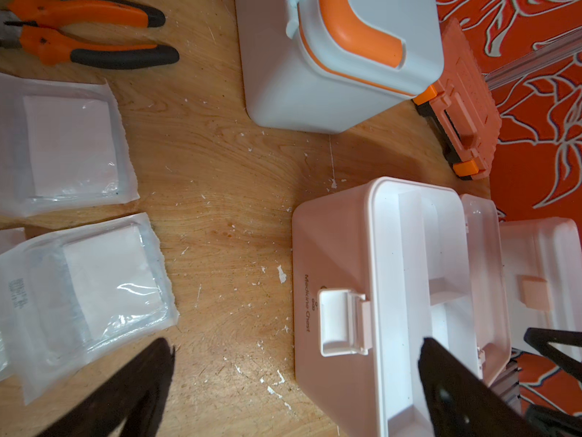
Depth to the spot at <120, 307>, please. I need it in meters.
0.205 meters.
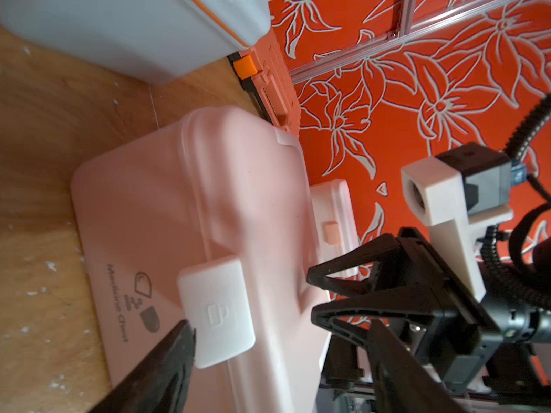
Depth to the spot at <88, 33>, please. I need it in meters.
0.174 meters.
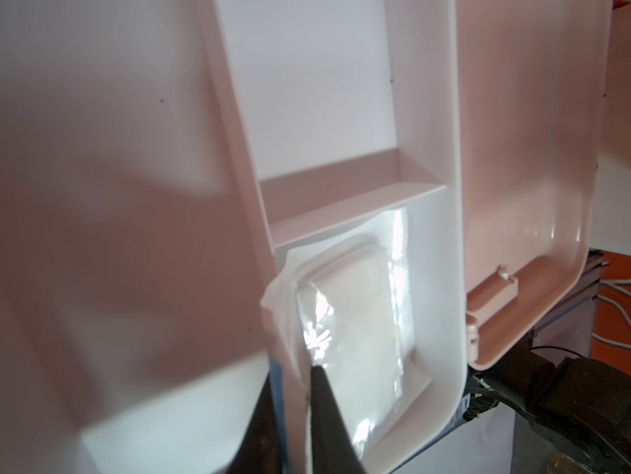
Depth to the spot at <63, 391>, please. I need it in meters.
0.084 meters.
